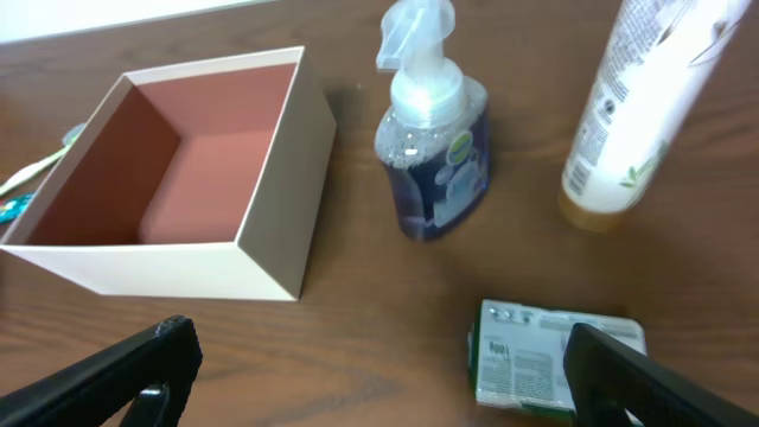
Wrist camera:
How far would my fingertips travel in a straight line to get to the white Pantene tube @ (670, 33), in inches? 6.5 in away.
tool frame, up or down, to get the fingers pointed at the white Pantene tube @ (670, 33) Go up.
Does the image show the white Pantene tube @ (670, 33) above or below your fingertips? The white Pantene tube @ (670, 33) appears above the fingertips in the image.
